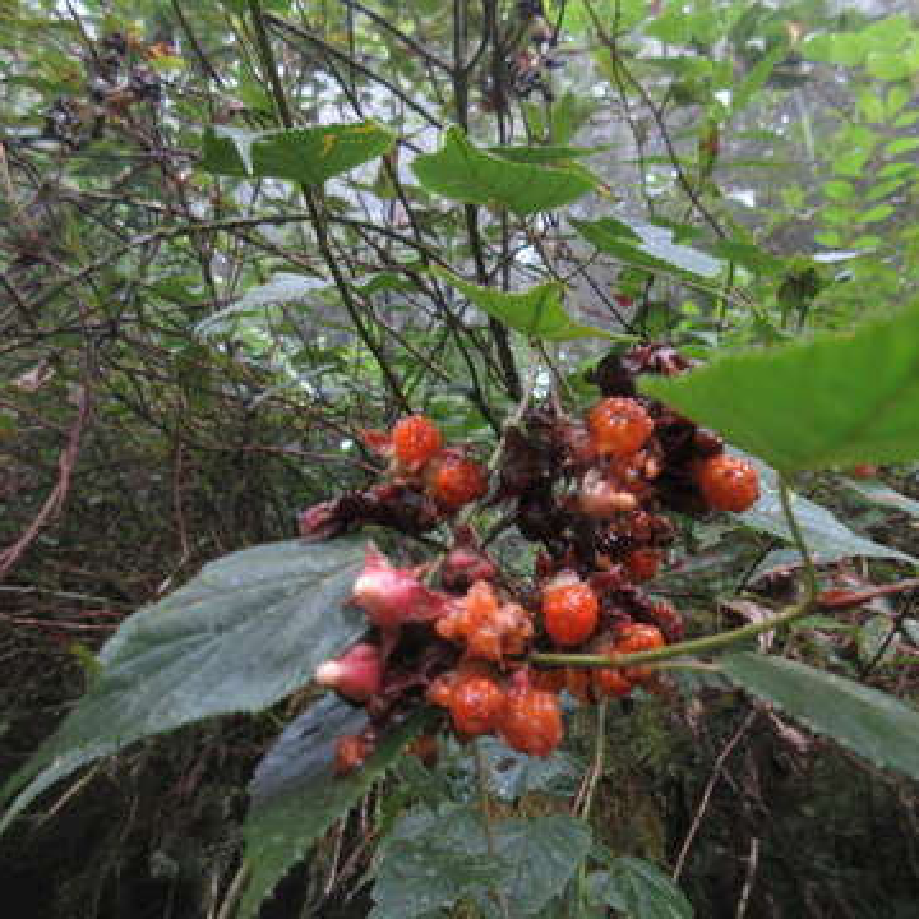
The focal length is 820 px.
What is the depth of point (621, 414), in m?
0.168
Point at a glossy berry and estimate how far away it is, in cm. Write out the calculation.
Pixel: (570, 613)
Opposite edges: (567, 583), (570, 647)
Apparent size = √((570 - 567)² + (647 - 583)²) = 64 px
Actual size ≈ 1.2 cm
Depth = focal length × actual size / apparent size = 820 × 1.2 / 64 = 15.4 cm
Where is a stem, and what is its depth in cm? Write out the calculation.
Pixel: (680, 644)
Opposite edges: (532, 662), (815, 606)
Apparent size = √((815 - 532)² + (662 - 606)²) = 288 px
Actual size ≈ 4.6 cm
Depth = focal length × actual size / apparent size = 820 × 4.6 / 288 = 13.1 cm
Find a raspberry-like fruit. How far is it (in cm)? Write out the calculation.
Pixel: (488, 624)
Opposite edges: (440, 619), (529, 636)
Apparent size = √((529 - 440)² + (636 - 619)²) = 91 px
Actual size ≈ 1.6 cm
Depth = focal length × actual size / apparent size = 820 × 1.6 / 91 = 14.4 cm
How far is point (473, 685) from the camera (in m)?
0.143
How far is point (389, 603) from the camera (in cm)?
14.4
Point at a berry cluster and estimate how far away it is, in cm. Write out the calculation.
Pixel: (573, 573)
Opposite edges: (338, 746), (695, 425)
Apparent size = √((695 - 338)² + (746 - 425)²) = 480 px
Actual size ≈ 9.7 cm
Depth = focal length × actual size / apparent size = 820 × 9.7 / 480 = 16.6 cm
